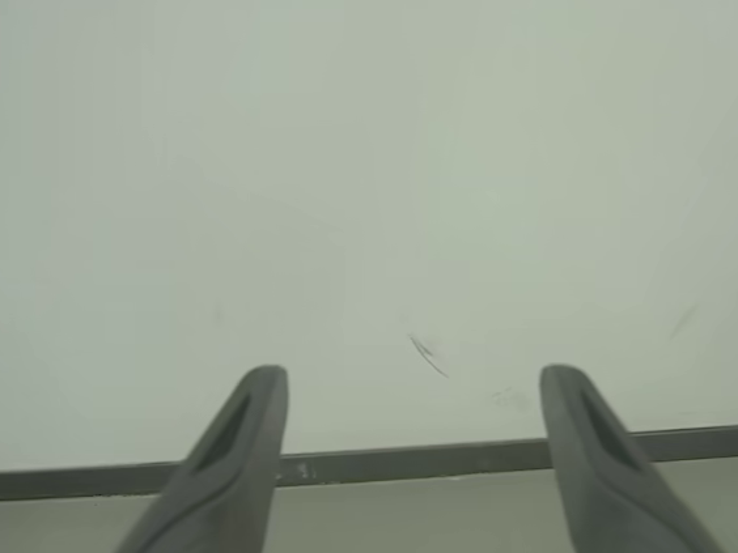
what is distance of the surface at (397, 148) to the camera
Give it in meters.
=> 0.531
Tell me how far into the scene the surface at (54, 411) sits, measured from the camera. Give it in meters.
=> 0.712
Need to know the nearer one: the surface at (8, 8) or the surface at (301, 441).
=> surface at (8, 8)
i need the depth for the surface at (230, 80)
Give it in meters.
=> 0.513
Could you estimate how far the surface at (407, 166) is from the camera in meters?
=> 0.538
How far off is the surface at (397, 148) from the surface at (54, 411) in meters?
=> 0.476
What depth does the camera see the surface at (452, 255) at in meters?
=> 0.578
